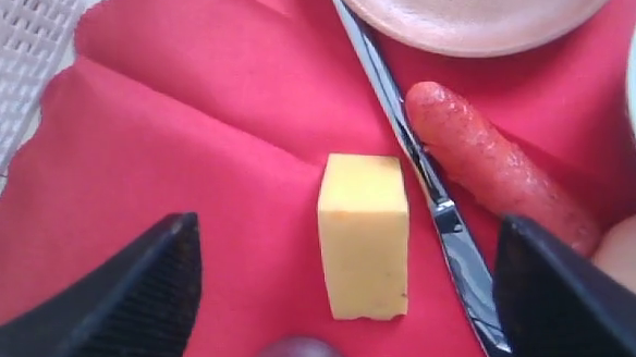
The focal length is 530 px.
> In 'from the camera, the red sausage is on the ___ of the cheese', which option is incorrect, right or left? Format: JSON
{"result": "left"}
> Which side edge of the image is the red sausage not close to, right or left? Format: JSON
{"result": "left"}
